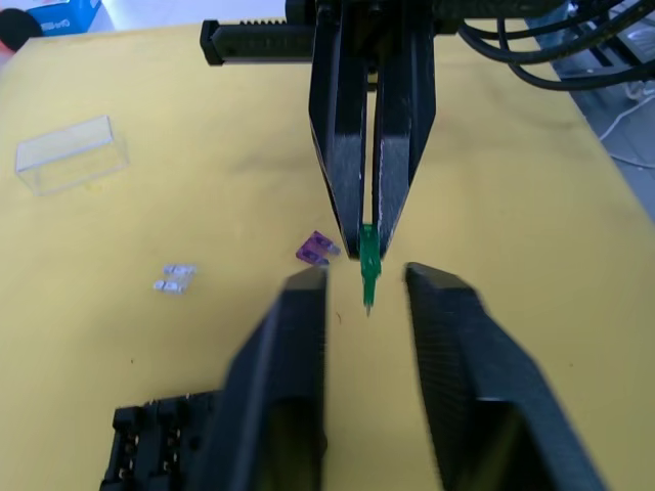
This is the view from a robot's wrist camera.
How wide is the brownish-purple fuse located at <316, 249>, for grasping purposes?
The brownish-purple fuse located at <316, 249>: about 1.8cm.
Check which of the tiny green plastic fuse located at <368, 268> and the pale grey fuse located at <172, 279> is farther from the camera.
The more distant is the pale grey fuse.
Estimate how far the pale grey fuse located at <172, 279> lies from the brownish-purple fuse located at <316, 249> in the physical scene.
It comes to 8.0cm.
